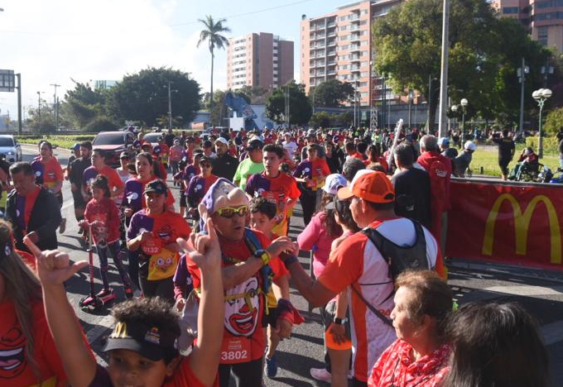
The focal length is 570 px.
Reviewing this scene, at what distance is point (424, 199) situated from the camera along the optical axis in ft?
24.2

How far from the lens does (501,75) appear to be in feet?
225

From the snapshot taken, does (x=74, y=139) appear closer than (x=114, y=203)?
No

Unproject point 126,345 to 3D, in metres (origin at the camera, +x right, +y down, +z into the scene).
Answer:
(-0.54, 0.52, 1.94)

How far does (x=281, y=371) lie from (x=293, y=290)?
255 centimetres

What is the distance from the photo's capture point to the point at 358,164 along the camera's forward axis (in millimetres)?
6992

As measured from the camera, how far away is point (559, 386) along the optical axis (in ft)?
16.9

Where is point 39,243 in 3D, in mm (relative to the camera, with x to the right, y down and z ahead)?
(-2559, 532, 5834)

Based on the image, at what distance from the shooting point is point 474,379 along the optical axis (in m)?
1.76

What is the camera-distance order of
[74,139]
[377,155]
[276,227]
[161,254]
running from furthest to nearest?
[74,139] → [377,155] → [276,227] → [161,254]

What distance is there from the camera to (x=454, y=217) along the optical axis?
9.40m

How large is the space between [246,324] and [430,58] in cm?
4393

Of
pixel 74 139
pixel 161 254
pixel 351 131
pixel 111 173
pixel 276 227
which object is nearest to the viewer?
pixel 161 254

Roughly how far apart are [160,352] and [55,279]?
1.47 ft

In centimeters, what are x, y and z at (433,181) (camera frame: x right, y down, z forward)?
(214, -18, 836)

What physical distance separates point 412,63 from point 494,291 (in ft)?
130

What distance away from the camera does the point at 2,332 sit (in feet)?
7.39

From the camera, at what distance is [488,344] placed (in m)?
1.76

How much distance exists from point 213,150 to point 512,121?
73.2m

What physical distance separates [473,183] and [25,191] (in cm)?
665

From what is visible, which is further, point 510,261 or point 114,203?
point 510,261

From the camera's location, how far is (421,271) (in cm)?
243

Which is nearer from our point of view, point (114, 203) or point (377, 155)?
point (114, 203)
